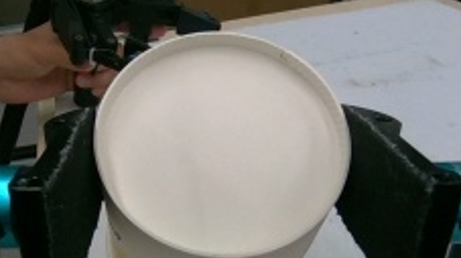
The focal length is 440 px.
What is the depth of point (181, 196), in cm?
9.3
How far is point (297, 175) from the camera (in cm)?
9.5
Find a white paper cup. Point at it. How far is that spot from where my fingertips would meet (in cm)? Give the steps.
Where the fingertips would meet: pixel (217, 190), depth: about 11.2 cm
White paper cup: pixel (222, 139), depth: about 9.9 cm
Forward = object depth - fingertip depth = 9.9 - 11.2 = -1.3 cm
Right of the fingertips: about 0.0 cm
Down from the fingertips: about -1.2 cm
Total distance = sqrt(forward^2 + right^2 + down^2) = sqrt((-1.3)^2 + 0.0^2 + (-1.2)^2) = 1.8 cm
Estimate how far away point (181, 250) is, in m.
0.085
